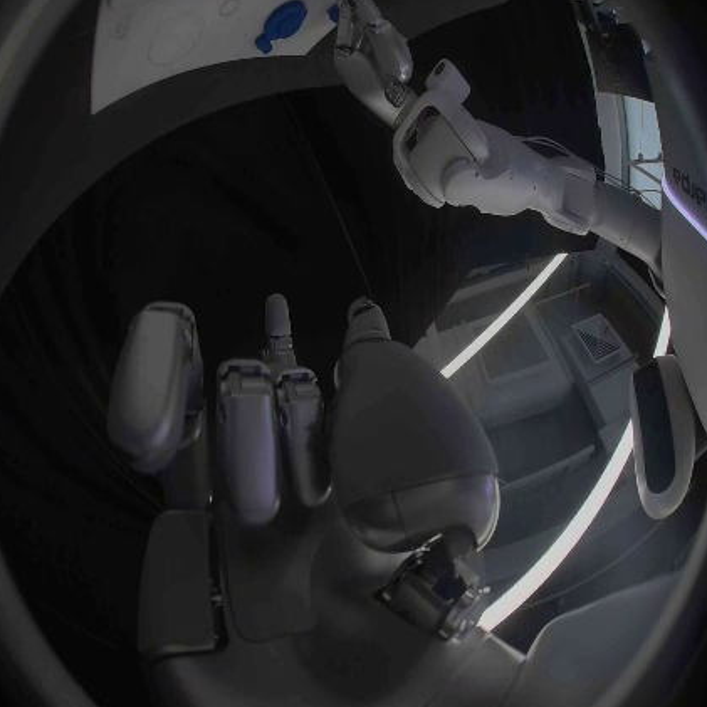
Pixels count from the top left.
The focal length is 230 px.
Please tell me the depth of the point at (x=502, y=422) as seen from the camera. 213 cm
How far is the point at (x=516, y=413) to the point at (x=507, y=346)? 59 cm
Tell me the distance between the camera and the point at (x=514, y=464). 182 cm
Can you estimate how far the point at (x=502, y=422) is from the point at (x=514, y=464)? 41 cm
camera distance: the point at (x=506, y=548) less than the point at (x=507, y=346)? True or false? true
